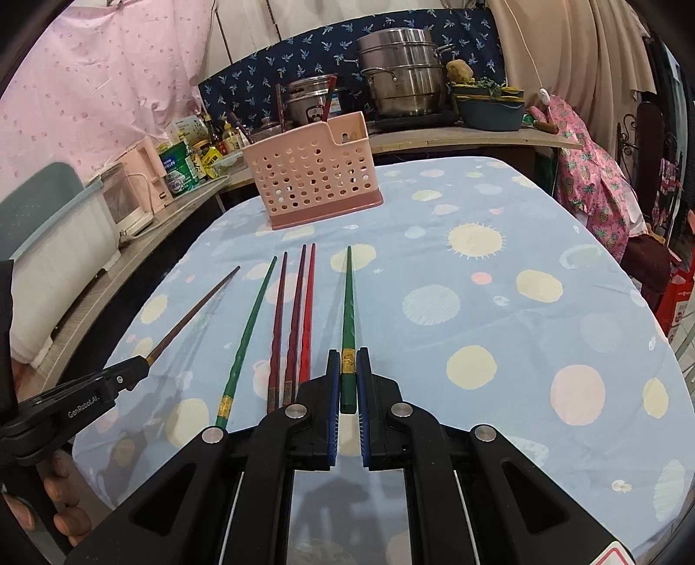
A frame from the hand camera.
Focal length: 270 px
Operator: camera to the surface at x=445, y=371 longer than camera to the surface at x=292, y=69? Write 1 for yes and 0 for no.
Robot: 0
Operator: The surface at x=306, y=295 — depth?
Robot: approx. 10.6 in
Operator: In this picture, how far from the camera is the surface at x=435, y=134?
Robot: approx. 24.8 in
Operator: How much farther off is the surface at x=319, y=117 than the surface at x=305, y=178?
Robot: approx. 17.3 in
